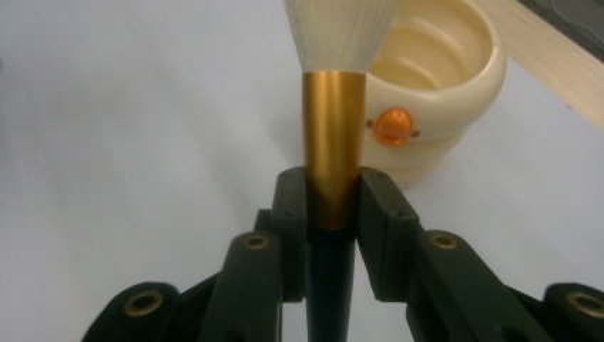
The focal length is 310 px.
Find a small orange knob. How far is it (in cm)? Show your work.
Pixel: (393, 126)
Opposite edges: (380, 140), (407, 113)
Size in the image = √((407 - 380)² + (140 - 113)²) = 38 px
Physical size ≈ 1.8 cm
Distance = focal length · physical size / size in the image = 310 · 1.8 / 38 = 14.7 cm
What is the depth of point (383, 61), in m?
0.22
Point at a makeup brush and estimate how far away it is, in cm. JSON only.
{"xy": [332, 128], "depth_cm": 7.6}
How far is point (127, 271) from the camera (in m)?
0.20
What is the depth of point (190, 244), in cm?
21.1
